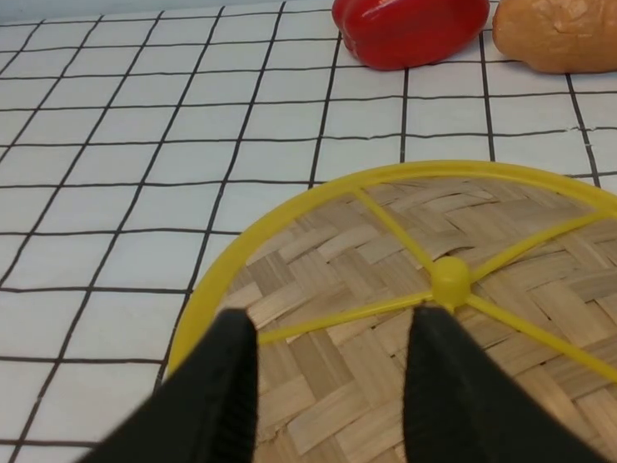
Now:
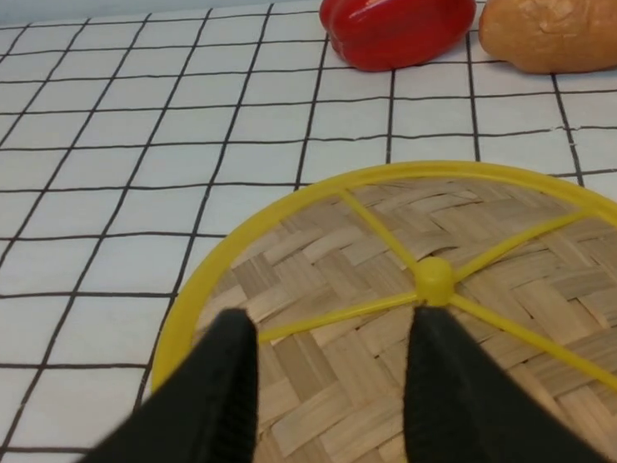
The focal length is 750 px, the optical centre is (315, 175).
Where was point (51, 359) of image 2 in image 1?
[67, 353]
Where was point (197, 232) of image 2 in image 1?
[212, 229]
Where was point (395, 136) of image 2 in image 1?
[409, 135]
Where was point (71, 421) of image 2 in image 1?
[86, 416]
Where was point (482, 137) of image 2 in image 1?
[497, 137]
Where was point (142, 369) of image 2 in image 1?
[158, 364]
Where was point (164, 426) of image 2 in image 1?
on the gripper
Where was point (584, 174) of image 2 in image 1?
[600, 175]
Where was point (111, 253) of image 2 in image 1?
[127, 249]
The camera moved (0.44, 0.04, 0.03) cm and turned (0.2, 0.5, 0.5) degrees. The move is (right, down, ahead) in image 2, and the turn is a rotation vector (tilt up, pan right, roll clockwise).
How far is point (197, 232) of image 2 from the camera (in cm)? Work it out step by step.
In image 1: (212, 229)
Lens distortion: small
Corrected for the turn = (212, 229) rotated by (-0.2, -0.5, -0.5) degrees = (206, 233)
Parallax in x = 206 - 197 = 9 px, too small to triangulate
Estimated depth ≈ 36.8 cm
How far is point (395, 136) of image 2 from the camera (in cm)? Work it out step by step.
In image 1: (409, 135)
Lens distortion: small
Corrected for the turn = (409, 135) rotated by (-0.2, -0.5, -0.5) degrees = (402, 137)
Parallax in x = 402 - 395 = 7 px, too small to triangulate
Estimated depth ≈ 41.5 cm
